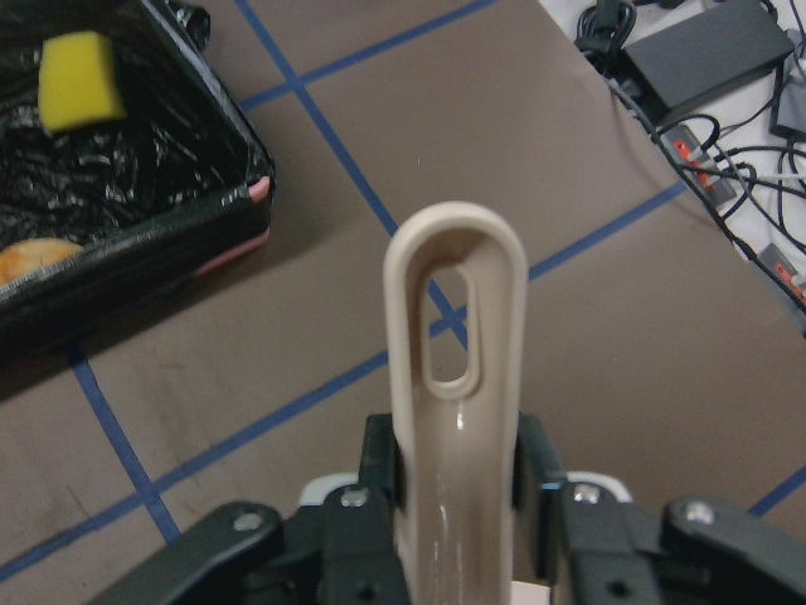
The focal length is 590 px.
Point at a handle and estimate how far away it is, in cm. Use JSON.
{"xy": [455, 425], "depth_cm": 15.0}
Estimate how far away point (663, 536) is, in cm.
10.5
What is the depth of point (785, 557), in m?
0.090
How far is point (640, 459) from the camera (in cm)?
42.5
